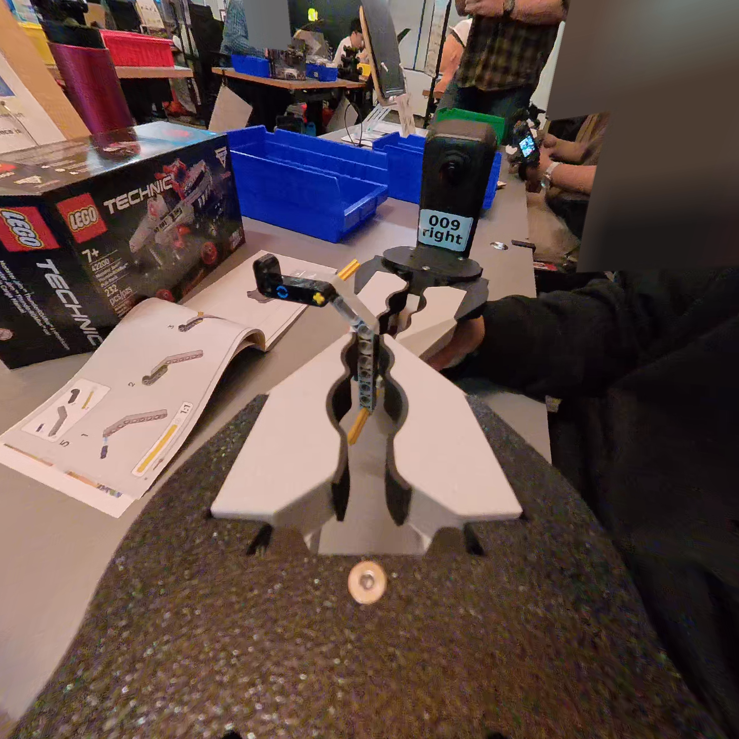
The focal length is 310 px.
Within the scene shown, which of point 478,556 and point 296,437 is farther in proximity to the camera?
point 296,437

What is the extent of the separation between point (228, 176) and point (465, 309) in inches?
15.98

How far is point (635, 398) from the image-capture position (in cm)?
27.6

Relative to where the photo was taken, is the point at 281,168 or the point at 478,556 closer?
the point at 478,556

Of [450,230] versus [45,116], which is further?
[45,116]

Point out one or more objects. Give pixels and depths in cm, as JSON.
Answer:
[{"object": "yellow axle", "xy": [348, 268], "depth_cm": 14.3}, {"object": "lego box", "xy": [100, 239], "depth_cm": 26.1}, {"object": "grey bent lego beam", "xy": [365, 360], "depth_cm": 13.8}, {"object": "grey table", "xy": [40, 560], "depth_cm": 18.7}, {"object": "black connector", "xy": [294, 288], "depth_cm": 12.2}, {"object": "open instruction booklet", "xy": [160, 380], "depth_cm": 26.8}]

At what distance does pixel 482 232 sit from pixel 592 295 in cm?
37.2

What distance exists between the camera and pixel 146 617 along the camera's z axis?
0.049 metres

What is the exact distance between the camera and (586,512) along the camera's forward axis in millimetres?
64

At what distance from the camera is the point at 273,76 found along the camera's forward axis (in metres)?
2.631

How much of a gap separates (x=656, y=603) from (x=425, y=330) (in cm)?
21.6

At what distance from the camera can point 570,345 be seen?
0.314 m

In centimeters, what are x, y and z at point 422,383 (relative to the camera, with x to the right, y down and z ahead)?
(1.7, 0.5, 10.2)

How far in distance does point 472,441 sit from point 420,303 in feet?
0.438

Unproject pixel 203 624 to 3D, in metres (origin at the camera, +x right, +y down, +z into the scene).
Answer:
(-0.024, 0.037, 0.045)

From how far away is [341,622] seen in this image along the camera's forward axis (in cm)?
4.6

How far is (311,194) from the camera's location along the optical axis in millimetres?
480

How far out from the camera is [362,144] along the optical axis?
110.7 cm
